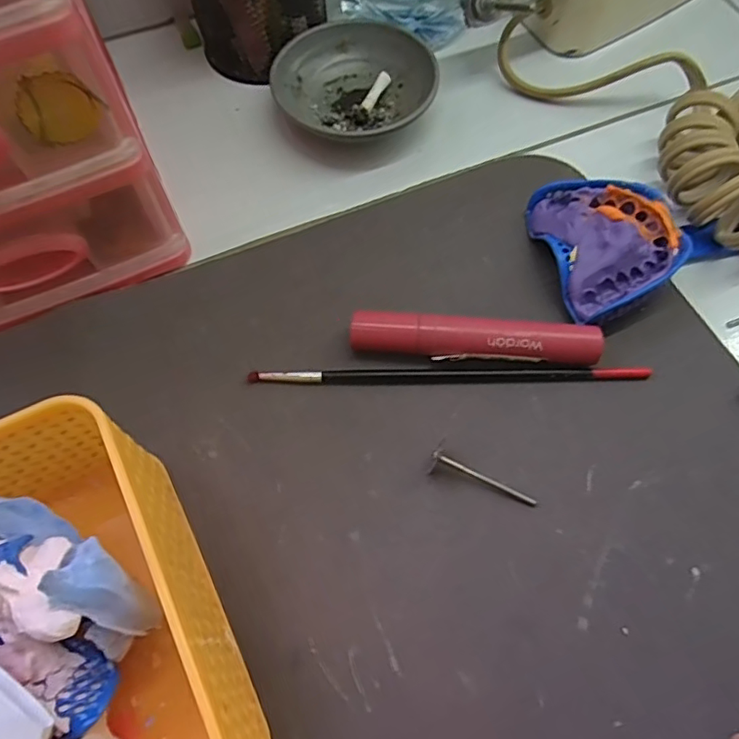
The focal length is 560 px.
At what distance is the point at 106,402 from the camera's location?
9.62 inches

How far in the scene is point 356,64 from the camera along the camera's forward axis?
327 millimetres

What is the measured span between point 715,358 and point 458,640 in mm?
165

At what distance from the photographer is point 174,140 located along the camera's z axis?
0.313 metres

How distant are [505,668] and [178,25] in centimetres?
39.4

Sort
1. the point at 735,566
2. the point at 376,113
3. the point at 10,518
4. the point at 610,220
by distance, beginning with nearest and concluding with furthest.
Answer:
the point at 10,518 < the point at 735,566 < the point at 610,220 < the point at 376,113

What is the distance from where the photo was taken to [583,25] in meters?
0.324

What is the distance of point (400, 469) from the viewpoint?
9.05 inches

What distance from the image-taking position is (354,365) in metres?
0.248

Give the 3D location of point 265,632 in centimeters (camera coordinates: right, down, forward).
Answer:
(-3.7, 9.5, 20.2)

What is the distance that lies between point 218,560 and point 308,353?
0.309ft

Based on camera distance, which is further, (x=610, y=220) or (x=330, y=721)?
(x=610, y=220)

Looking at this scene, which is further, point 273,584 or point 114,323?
point 114,323

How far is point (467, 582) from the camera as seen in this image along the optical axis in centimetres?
21.0

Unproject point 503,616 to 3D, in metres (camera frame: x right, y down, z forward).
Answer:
(0.049, 0.090, 0.205)

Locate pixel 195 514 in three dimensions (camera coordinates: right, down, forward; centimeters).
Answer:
(-6.9, 5.8, 22.3)

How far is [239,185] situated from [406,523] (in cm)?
20.3

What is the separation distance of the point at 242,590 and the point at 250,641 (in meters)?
0.018

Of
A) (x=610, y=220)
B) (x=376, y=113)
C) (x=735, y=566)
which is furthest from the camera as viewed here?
(x=376, y=113)

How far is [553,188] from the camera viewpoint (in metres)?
0.276

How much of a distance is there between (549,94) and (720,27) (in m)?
0.158

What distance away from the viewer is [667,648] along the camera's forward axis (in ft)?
0.652

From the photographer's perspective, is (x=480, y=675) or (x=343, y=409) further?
(x=343, y=409)
